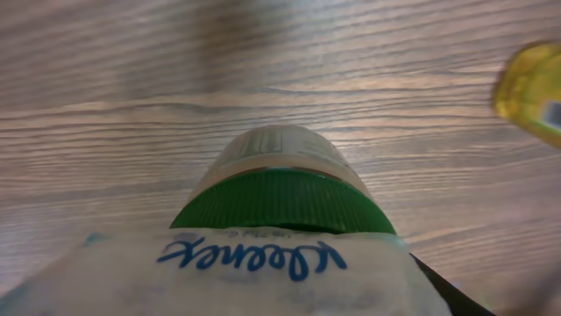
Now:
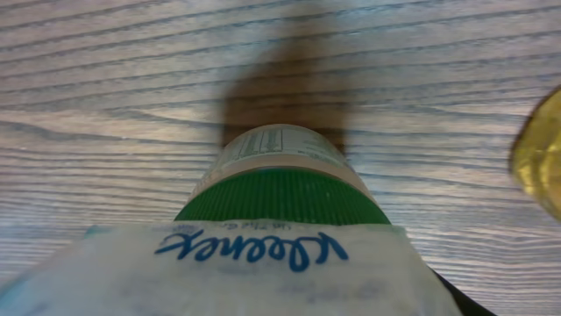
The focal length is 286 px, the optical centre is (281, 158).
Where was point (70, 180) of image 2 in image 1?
[211, 143]
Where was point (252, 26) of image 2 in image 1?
[346, 29]
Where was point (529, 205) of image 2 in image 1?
[503, 126]
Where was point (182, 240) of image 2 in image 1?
on the gripper
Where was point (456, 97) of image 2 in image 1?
[461, 64]
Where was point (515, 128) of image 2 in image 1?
[494, 79]
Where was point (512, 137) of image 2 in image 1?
[492, 85]
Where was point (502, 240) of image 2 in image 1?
[488, 150]
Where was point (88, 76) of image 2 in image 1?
[236, 68]
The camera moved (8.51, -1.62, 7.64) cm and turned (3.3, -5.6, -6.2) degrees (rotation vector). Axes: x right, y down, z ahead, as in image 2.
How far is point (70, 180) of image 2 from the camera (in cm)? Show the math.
Match in image 1: (211, 143)
Lens distortion: small
With the camera's turn undone = (211, 143) rotated by (-3.3, 5.6, 6.2) degrees = (241, 154)
Parallax in x = 241 - 70 = 171 px
Pixels from centre = 241 - 281 = -40 px
Depth = (focal length * move right - pixels from centre * move ahead) / parallax = (286 * 8.51 - (-40) * 7.64) / 171 = (2433.86 - (-305.6)) / 171 = 2739.46 / 171 = 16.0 cm
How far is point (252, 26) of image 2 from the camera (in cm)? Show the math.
Match in image 1: (346, 29)
Lens distortion: small
With the camera's turn undone = (346, 29) rotated by (-3.3, 5.6, 6.2) degrees = (387, 54)
Parallax in x = 387 - 252 = 135 px
Pixels from centre = 387 - 281 = 106 px
Depth = (focal length * move right - pixels from centre * move ahead) / parallax = (286 * 8.51 - 106 * 7.64) / 135 = (2433.86 - 809.84) / 135 = 1624.02 / 135 = 12.0 cm
